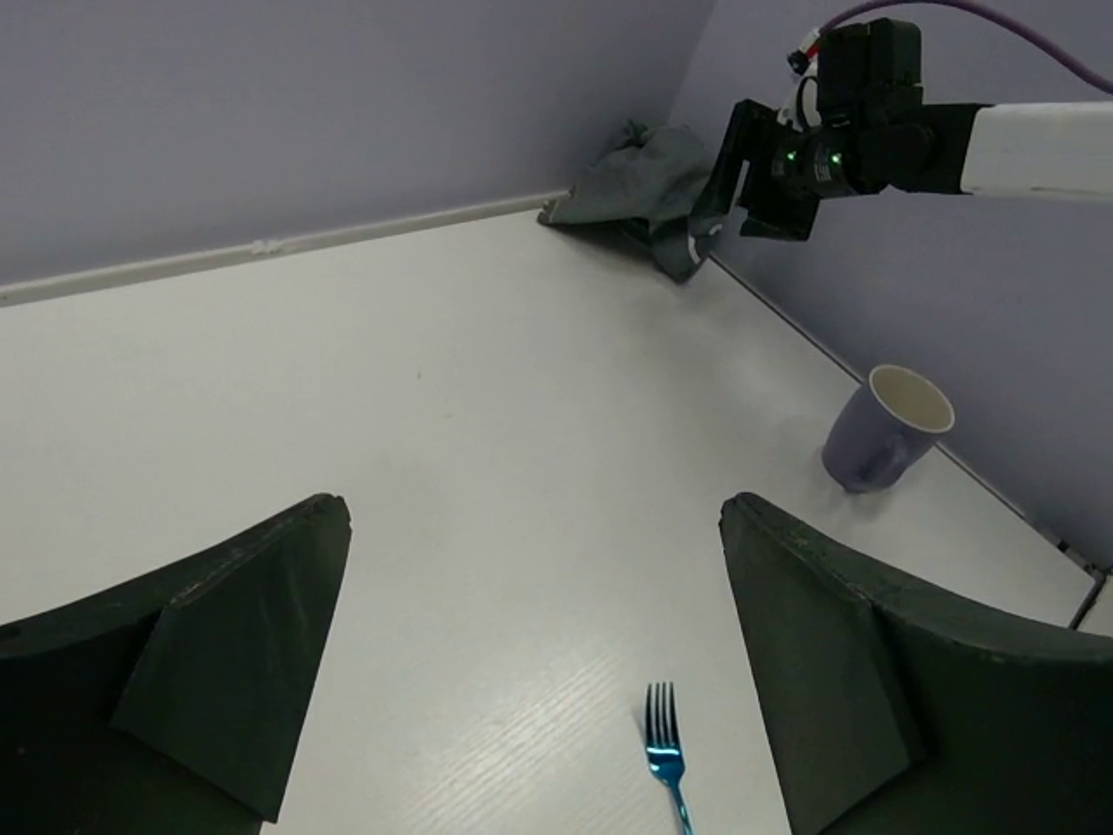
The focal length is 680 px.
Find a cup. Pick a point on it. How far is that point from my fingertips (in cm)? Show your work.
Where the fingertips would meet: at (534, 501), depth ≈ 14.9 cm
Cup: at (898, 416), depth ≈ 56.8 cm
Ahead = object depth - fingertip depth = 56.8 - 14.9 = 41.9 cm
Right of the fingertips ≈ 28.8 cm
Down from the fingertips ≈ -2.5 cm
Straight-line distance = √(ahead² + right² + down²) = √(41.9² + 28.8² + (-2.5)²) = 50.9 cm
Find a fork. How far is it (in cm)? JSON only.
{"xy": [663, 731], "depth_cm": 43.9}
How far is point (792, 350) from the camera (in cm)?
79.5
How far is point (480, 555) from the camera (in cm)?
48.7
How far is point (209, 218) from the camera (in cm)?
61.2
